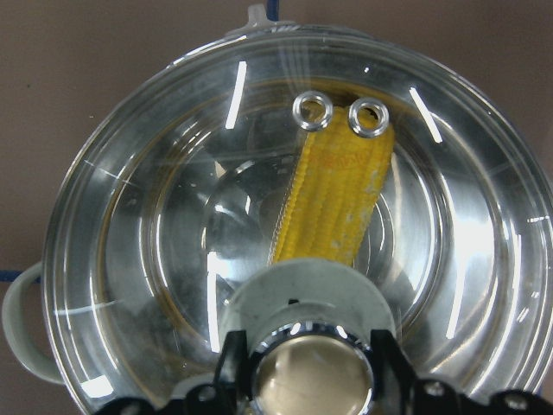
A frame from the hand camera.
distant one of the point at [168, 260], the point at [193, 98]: the point at [168, 260]
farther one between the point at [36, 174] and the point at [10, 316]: the point at [36, 174]
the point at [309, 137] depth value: 22 centimetres
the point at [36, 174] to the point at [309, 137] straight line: 23 centimetres
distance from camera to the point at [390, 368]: 13 centimetres
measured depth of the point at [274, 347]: 13 centimetres
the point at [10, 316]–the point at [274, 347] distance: 16 centimetres
